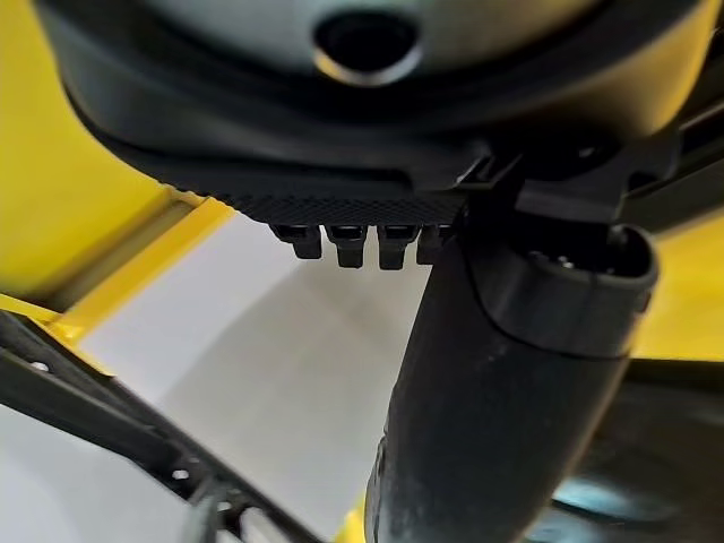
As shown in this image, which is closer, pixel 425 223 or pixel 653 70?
pixel 653 70

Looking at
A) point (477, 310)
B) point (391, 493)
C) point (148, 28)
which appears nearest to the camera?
point (148, 28)

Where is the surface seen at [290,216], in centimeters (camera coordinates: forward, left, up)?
(8.9, 2.3, 1.8)

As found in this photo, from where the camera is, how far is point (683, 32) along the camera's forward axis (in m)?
0.043

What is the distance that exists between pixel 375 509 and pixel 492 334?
7.4 cm

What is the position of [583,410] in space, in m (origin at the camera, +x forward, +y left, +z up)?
(0.069, -0.042, -0.025)

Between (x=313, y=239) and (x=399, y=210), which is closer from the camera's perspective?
(x=399, y=210)

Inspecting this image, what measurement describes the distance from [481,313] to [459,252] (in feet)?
0.041

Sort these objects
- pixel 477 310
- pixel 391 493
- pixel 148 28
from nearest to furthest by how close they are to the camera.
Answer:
pixel 148 28 < pixel 477 310 < pixel 391 493

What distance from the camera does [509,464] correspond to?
0.243 ft

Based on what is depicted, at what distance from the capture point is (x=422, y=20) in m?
0.043

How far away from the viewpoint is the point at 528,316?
2.45 inches

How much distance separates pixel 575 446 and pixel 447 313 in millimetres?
39

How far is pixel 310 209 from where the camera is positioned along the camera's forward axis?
8.6cm

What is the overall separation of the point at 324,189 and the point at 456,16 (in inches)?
1.34

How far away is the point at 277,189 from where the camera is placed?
0.067 meters

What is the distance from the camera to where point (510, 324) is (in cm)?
6.4

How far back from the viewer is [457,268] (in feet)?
0.220

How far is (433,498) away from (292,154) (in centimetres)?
8.5

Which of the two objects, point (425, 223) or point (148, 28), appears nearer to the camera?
point (148, 28)

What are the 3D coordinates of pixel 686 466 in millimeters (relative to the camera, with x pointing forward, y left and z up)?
(154, -144, -84)

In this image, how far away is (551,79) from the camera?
0.047 meters

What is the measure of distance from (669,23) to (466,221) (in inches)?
1.45
